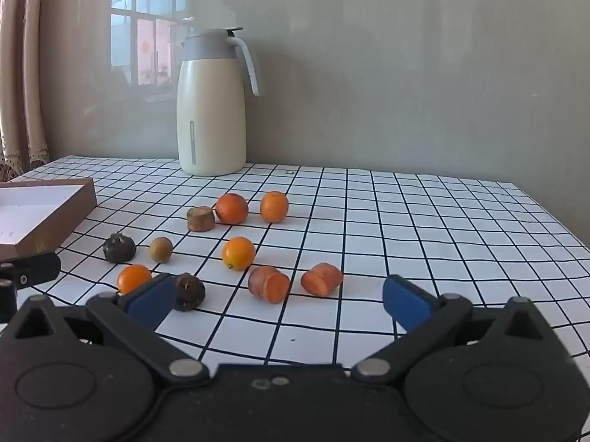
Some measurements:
**Question:** Which would hide a smaller part of the camera image when carried close to the lens, the brownish cut carrot stub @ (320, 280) or the cream thermos jug?
**Answer:** the brownish cut carrot stub

**Question:** After turning the printed photo 360 degrees, which side of the brownish cut carrot stub is the cream thermos jug on, left or right?
**Answer:** left

**Question:** Which would be less likely to stick out past the edges of a small coaster if placed on it, the brownish cut carrot stub or the cream thermos jug?
**Answer:** the brownish cut carrot stub

**Question:** To slide the box @ (28, 218) toward the centre of the photo, which side of it should I push, left or right?
**Answer:** left

**Question:** A gripper starting at the camera moves straight at a fixed speed. Which of the cream thermos jug or the brownish cut carrot stub takes more time to reach?
**Answer:** the cream thermos jug

**Question:** Is `depth(the brownish cut carrot stub) - depth(the cream thermos jug)` negative or positive?
**Answer:** negative

